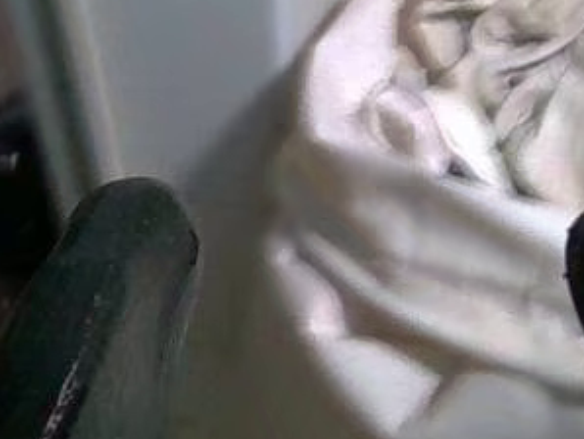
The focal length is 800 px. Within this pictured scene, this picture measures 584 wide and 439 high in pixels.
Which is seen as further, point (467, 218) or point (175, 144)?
point (175, 144)

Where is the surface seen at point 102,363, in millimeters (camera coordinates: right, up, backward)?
(-16, -12, -67)

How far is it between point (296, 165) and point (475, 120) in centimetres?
11.7

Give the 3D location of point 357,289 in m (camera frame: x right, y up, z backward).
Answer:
(0.033, -0.034, -0.392)

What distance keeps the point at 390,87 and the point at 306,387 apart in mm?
181

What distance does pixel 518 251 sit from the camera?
1.162ft

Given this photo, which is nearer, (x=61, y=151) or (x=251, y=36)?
(x=251, y=36)

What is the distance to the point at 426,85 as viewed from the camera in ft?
1.603

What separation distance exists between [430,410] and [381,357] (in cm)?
3.3

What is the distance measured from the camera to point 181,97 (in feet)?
1.748

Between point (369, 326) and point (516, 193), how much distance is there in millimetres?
137

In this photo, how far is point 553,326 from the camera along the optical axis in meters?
0.355

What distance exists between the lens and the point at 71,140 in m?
0.577

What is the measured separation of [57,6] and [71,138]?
108 mm

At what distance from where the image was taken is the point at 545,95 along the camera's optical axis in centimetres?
47.9

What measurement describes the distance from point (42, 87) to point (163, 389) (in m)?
0.494

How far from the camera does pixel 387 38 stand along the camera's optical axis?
1.626 ft

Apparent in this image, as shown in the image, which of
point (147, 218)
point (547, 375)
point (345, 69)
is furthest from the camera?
point (345, 69)

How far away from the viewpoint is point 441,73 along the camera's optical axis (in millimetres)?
505

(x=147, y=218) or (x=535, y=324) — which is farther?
(x=535, y=324)

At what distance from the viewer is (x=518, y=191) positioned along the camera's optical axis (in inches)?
18.42

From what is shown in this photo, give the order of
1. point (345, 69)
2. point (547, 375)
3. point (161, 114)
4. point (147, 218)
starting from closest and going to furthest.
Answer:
point (147, 218)
point (547, 375)
point (345, 69)
point (161, 114)

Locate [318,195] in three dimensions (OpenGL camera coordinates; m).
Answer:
(0.014, 0.013, -0.412)
